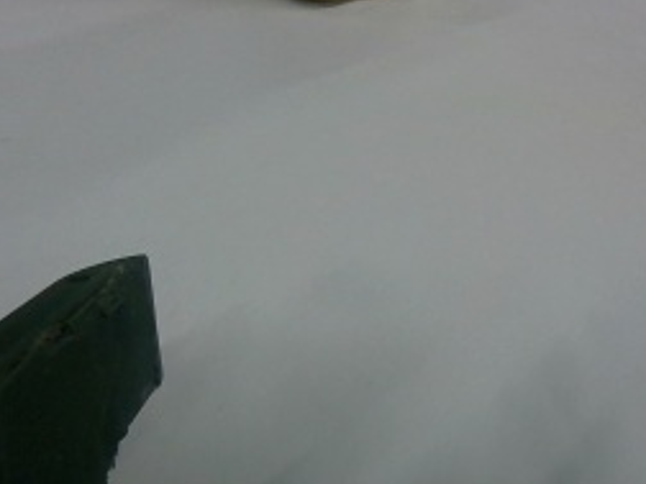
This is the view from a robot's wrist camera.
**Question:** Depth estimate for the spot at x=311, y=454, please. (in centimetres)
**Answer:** 12.6 cm

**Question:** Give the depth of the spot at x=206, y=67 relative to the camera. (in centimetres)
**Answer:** 23.3 cm

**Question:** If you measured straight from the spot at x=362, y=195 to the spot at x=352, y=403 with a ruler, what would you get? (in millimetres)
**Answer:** 75 mm

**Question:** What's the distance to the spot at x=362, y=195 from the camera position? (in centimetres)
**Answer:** 18.6 cm

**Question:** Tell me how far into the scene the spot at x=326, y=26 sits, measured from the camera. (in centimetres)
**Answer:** 26.4 cm

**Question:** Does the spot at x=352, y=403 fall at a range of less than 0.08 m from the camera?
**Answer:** nope

